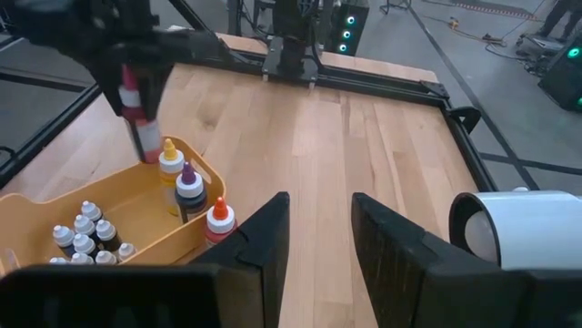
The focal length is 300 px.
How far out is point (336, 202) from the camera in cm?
44.9

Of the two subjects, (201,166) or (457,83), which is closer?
(201,166)

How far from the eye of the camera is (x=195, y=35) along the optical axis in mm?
253

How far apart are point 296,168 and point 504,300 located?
453mm

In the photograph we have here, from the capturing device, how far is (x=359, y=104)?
2.167ft

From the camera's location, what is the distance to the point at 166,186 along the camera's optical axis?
354mm

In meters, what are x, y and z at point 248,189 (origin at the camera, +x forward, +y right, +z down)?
(0.444, -0.063, 0.038)

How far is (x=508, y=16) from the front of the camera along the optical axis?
3.845 meters

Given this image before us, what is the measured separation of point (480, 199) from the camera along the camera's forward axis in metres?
0.305

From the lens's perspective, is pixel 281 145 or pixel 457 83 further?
pixel 457 83

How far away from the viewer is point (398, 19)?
3906mm

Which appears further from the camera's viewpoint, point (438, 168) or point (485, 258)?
point (438, 168)

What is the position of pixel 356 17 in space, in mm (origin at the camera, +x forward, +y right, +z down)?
(2492, 554, -1236)

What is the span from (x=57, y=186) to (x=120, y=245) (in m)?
0.151

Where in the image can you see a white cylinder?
[523, 228]

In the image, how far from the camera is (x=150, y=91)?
0.298m

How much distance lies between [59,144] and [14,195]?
190 mm

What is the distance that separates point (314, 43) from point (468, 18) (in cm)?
430.3
